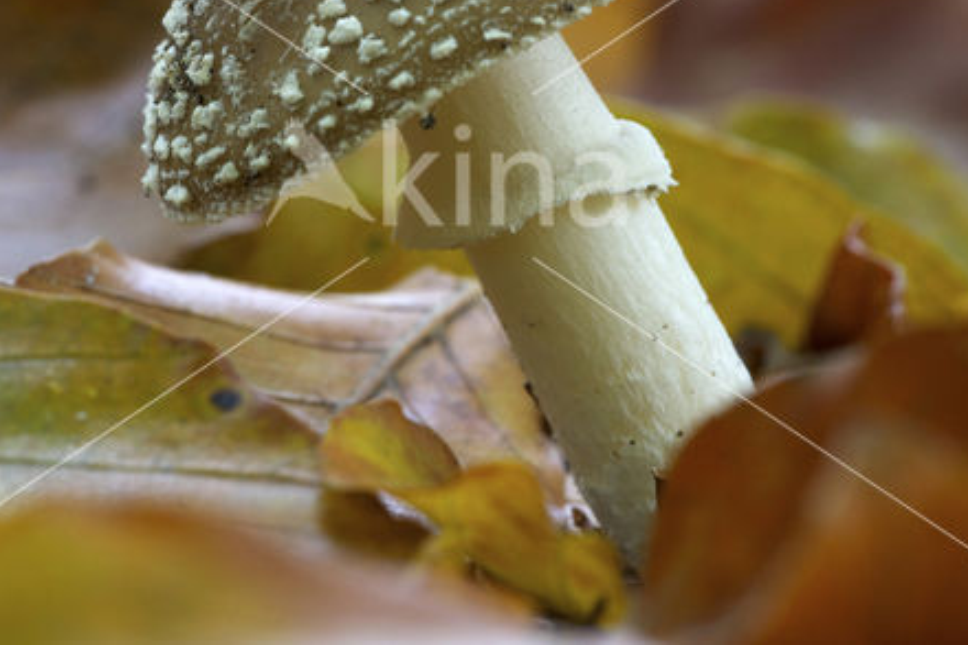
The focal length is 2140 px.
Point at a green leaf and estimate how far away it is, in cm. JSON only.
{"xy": [93, 388], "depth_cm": 22.4}
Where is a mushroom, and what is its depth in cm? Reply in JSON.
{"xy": [480, 67], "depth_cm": 22.0}
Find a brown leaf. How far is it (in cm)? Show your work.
Position in the image: (339, 346)
Edge pixels: (27, 271), (533, 403)
Size in pixels = sqrt((533 - 27)^2 + (403 - 271)^2) = 523 px
Real size: about 6.6 cm
Depth = focal length * real size / size in pixels = 2140 * 6.6 / 523 = 27.0 cm
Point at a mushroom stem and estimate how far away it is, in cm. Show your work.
Position in the image: (575, 274)
Edge pixels: (487, 71), (641, 555)
Size in pixels = sqrt((641 - 487)^2 + (555 - 71)^2) = 508 px
Real size: about 5.9 cm
Depth = focal length * real size / size in pixels = 2140 * 5.9 / 508 = 24.9 cm
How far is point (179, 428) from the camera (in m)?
0.222
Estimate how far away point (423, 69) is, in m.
0.218
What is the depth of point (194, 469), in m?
0.221
